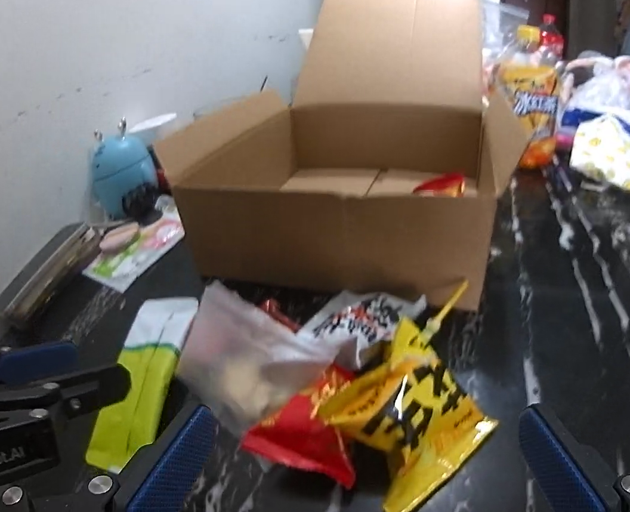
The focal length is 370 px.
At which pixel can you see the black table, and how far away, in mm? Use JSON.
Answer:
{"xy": [583, 367], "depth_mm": 177}

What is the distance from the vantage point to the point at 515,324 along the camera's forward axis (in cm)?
21.8

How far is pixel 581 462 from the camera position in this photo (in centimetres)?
6.0

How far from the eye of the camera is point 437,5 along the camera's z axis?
39.9 centimetres

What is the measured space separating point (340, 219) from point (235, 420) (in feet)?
0.43

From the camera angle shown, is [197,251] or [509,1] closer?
[197,251]

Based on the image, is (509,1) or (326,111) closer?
(326,111)

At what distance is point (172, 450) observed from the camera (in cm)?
8.1

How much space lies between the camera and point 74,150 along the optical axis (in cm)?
39.7

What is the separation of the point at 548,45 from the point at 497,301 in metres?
0.90

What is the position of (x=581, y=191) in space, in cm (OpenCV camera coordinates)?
(33.5, -9.4, 37.5)

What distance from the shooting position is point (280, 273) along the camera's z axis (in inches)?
10.87

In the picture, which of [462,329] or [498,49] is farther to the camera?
[498,49]

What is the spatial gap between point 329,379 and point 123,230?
32.7cm

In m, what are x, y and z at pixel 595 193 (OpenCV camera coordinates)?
(0.355, -0.094, 0.370)

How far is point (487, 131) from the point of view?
305 mm

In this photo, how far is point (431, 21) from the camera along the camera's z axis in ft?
1.30

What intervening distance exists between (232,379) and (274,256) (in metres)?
0.11
